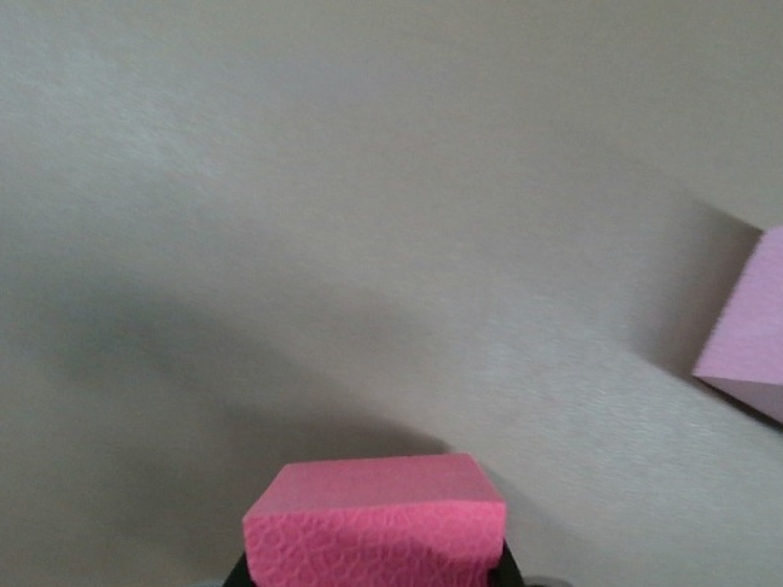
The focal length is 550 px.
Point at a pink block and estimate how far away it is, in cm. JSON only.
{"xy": [373, 553], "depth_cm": 12.5}
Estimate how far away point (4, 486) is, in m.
0.192
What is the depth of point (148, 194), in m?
0.194
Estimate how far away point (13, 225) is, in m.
0.193
